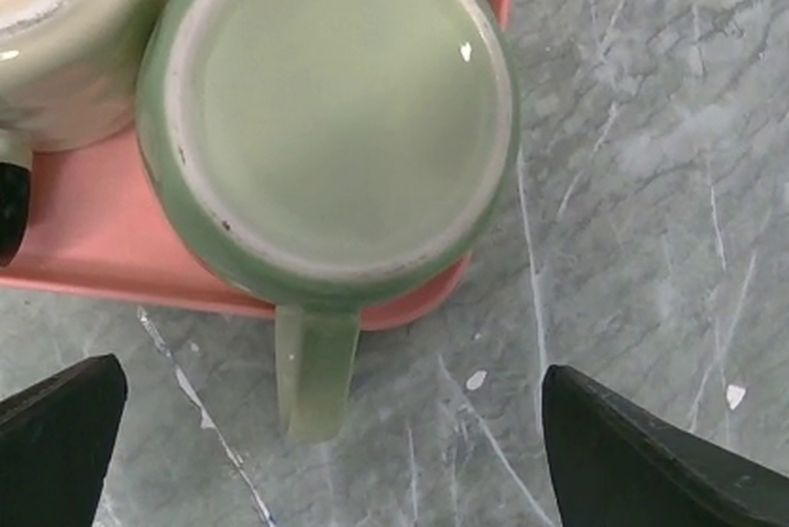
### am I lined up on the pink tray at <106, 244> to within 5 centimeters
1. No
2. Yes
1

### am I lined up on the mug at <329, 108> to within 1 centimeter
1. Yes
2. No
2

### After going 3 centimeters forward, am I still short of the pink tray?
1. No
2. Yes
2

